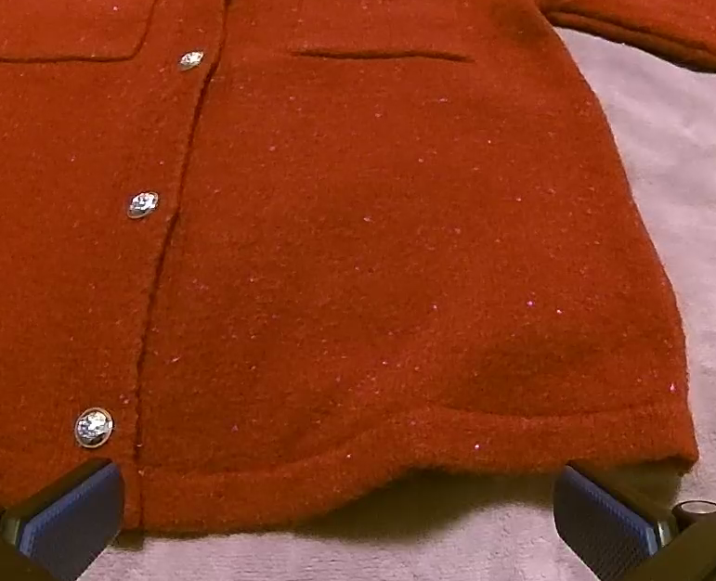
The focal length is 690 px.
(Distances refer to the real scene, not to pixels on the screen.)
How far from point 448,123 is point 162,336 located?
183mm

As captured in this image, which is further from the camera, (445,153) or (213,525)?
(445,153)

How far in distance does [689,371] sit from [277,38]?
29.5cm

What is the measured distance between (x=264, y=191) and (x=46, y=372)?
0.429ft

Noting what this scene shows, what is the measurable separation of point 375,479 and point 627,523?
157 mm

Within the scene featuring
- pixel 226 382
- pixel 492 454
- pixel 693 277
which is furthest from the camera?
pixel 693 277

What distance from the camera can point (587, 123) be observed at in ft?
1.151

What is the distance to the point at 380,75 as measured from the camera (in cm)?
38.0

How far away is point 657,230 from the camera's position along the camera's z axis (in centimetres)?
32.9

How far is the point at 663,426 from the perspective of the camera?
0.250m

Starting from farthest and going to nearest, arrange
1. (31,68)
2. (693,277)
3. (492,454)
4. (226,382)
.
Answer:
(31,68) > (693,277) > (226,382) > (492,454)

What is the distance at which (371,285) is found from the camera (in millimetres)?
298

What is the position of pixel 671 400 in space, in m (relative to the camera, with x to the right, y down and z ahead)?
(0.126, 0.043, 0.255)

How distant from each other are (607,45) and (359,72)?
176 mm

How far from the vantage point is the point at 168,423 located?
26.9 centimetres

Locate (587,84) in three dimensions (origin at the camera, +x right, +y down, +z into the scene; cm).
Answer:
(12.9, -11.6, 36.4)

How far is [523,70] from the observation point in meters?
0.384

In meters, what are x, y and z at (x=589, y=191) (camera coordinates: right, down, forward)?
(0.113, -0.049, 0.326)

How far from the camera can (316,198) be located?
1.067 feet

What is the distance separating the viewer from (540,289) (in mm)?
291

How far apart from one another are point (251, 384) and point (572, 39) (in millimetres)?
314

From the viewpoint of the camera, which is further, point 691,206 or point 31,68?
point 31,68

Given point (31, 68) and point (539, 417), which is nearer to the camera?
point (539, 417)
